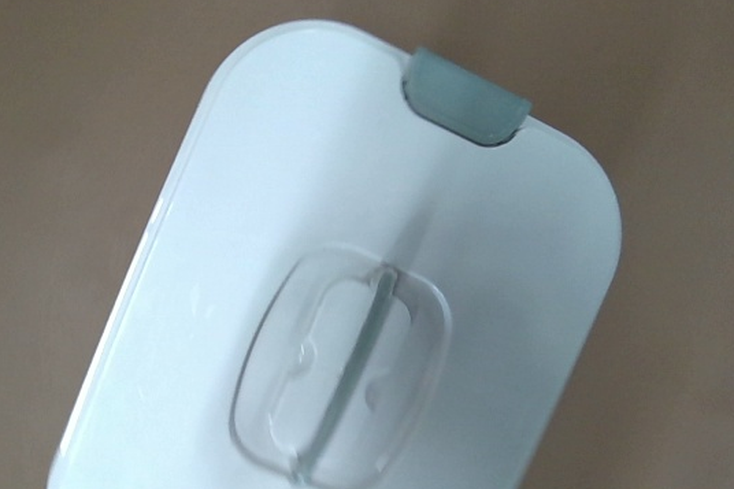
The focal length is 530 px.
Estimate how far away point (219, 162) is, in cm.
25.8
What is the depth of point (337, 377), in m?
0.275
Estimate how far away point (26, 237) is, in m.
0.263
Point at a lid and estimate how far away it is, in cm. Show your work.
Position in the image: (363, 291)
Edge pixels: (128, 272), (535, 446)
Span in the image = √((535 - 128)² + (446 - 272)²) = 443 px
Real span ≈ 23.5 cm
Depth = focal length × real span / span in the image = 530 × 23.5 / 443 = 28.1 cm
